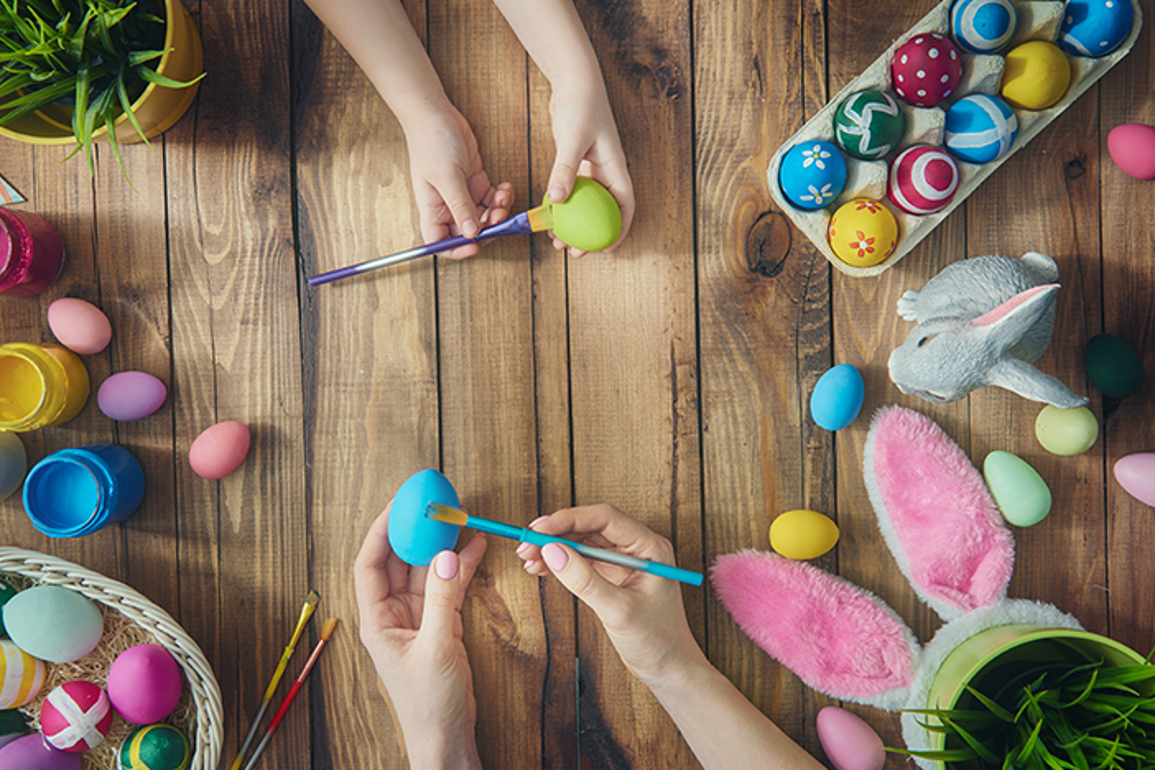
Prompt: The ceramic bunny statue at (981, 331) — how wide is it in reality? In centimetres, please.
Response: That'd be about 8.1 centimetres.

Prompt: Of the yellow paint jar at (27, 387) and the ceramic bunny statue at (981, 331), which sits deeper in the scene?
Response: The yellow paint jar is the farther one.

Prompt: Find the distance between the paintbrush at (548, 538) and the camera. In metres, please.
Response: Maybe 0.498 metres.

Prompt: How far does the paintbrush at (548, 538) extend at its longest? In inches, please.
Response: around 6.8 inches

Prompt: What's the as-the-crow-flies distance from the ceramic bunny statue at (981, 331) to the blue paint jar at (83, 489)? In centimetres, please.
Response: Roughly 56.6 centimetres.

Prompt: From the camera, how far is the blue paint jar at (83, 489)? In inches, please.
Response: Estimated at 21.9 inches.

